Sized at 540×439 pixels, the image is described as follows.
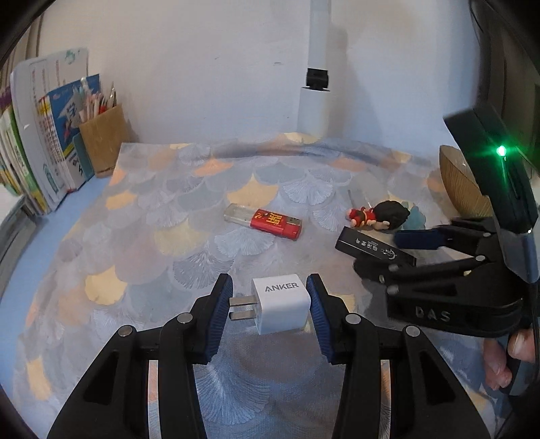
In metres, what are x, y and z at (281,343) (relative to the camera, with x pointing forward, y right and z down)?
(0.121, 0.010, 0.078)

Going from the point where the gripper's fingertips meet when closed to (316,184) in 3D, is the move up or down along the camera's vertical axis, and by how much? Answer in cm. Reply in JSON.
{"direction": "up", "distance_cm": 8.1}

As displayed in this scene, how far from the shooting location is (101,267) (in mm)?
155

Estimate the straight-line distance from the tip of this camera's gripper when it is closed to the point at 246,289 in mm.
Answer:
29

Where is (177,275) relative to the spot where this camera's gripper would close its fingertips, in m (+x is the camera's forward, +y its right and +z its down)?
(0.027, -0.075, 0.006)

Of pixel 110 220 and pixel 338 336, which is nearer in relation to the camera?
pixel 338 336

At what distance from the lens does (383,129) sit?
13.19 inches

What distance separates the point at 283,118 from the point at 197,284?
312mm

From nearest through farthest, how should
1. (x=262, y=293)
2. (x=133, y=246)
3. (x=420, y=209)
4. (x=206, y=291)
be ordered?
(x=262, y=293), (x=206, y=291), (x=133, y=246), (x=420, y=209)

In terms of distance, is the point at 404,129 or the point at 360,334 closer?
the point at 360,334

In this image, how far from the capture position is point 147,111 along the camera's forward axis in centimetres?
31.3

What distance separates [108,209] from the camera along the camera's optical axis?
0.732 ft

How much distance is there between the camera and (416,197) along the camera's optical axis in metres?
0.246

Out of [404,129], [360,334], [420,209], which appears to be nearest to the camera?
[360,334]

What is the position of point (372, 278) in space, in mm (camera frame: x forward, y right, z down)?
(148, 85, 43)

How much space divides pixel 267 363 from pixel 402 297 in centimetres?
9.0

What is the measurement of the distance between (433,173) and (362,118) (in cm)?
17.6

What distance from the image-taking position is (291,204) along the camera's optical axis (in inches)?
8.52

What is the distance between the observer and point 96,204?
0.767 feet

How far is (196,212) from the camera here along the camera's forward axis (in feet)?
0.708

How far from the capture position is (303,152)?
0.272 m

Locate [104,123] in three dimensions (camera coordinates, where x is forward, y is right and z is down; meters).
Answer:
(0.242, -0.280, -0.175)

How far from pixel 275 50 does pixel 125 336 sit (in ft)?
1.282

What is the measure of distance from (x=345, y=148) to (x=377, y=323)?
0.783ft

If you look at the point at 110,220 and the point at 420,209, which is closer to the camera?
the point at 110,220

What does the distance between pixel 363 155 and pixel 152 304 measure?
12.69 inches

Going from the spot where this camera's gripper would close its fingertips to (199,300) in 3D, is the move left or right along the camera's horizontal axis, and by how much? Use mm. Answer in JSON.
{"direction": "left", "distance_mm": 32}
